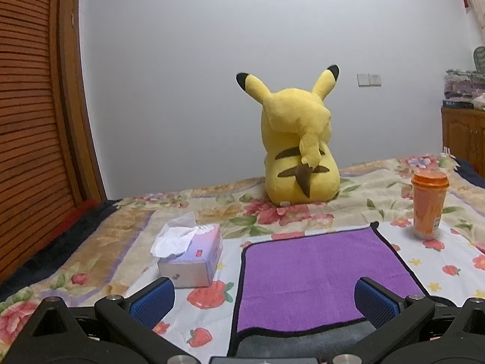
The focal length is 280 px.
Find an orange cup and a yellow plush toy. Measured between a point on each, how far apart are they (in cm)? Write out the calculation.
Orange cup: pixel (429, 186), depth ~ 48.1 cm
Yellow plush toy: pixel (302, 172), depth ~ 79.0 cm
Gap in the image plane ~ 22.7 cm
Depth gap = 79.0 - 48.1 = 30.9 cm
Total distance = sqrt(gap in the image plane**2 + depth gap**2) = sqrt(22.7**2 + 30.9**2) = 38.3 cm
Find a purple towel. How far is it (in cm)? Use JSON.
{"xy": [298, 283], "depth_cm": 45.6}
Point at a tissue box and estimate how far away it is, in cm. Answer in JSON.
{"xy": [191, 269], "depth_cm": 46.8}
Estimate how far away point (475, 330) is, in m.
0.074
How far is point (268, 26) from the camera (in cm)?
152.6
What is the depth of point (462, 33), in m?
1.448
